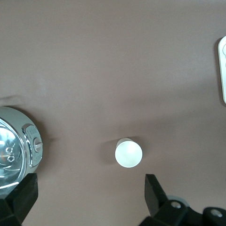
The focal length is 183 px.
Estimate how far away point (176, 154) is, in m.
0.600
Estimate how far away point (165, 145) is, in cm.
59.6
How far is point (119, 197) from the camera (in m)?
0.615
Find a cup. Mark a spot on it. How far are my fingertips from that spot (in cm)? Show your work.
Where the fingertips would meet: pixel (91, 184), depth ≈ 16.4 cm
Cup: pixel (128, 153), depth ≈ 51.3 cm
Forward = object depth - fingertip depth = 51.3 - 16.4 = 34.9 cm
Right of the fingertips ≈ 8.3 cm
Down from the fingertips ≈ 4.5 cm
Straight-line distance = √(forward² + right² + down²) = √(34.9² + 8.3² + 4.5²) = 36.2 cm
